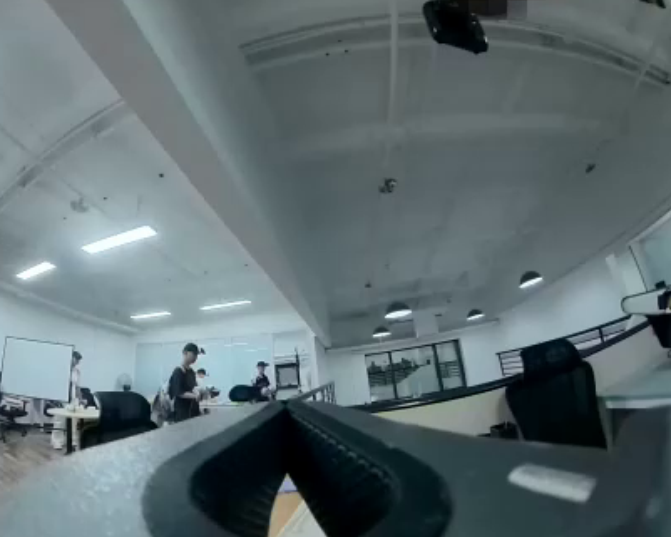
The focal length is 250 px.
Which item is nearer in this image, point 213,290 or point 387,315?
point 387,315

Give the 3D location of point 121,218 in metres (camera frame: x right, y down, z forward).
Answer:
(-3.218, -0.826, 2.950)

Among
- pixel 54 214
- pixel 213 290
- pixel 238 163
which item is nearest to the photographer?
pixel 238 163

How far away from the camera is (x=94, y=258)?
11.739 feet

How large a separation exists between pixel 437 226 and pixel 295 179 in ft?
9.835

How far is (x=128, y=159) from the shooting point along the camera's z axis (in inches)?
85.71

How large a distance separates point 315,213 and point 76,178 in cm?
344.8

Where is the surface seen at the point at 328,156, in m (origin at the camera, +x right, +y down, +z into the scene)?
(-0.048, -1.359, 2.952)

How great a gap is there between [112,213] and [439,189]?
5.021 metres

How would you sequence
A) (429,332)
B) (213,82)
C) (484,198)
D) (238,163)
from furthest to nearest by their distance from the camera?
(429,332) > (484,198) > (238,163) > (213,82)

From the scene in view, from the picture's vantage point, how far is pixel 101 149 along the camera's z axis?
75.02 inches

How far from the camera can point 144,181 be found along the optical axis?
254.0 cm

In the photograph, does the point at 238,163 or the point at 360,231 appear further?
the point at 360,231

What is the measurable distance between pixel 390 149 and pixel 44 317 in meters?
6.951

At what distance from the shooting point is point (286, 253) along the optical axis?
91.99 inches

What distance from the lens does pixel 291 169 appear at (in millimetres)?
3008

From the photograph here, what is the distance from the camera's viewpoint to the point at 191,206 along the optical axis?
318.7cm

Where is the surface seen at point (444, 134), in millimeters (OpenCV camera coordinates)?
(1383, -1627, 2914)

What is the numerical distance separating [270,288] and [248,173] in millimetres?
4961

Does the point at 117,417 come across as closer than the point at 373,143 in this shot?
Yes

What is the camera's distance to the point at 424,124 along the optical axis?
2.743 m

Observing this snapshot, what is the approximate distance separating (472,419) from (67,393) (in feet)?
15.442

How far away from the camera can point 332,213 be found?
13.024 feet
